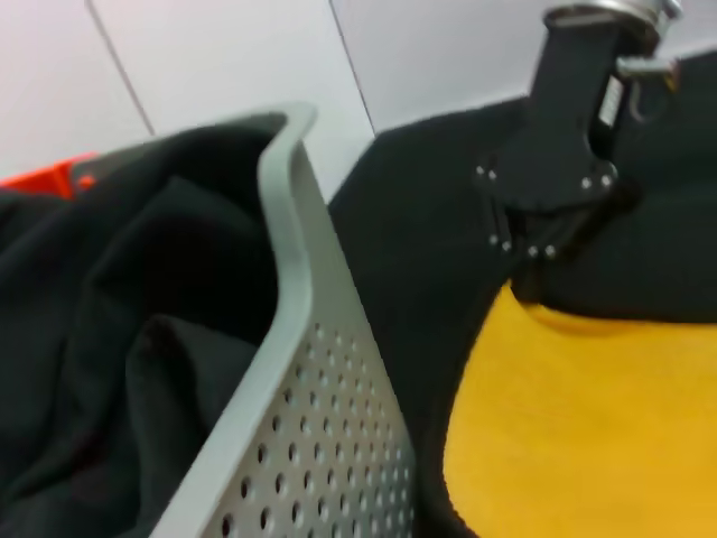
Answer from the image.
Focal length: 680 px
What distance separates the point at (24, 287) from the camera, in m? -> 0.187 m.
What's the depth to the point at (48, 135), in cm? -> 37.1 cm.
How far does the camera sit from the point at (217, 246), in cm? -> 18.7 cm.
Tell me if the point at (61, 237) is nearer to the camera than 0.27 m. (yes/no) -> Yes.
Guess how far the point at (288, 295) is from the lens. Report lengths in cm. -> 17.6 cm.
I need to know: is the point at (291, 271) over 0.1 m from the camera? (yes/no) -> Yes.
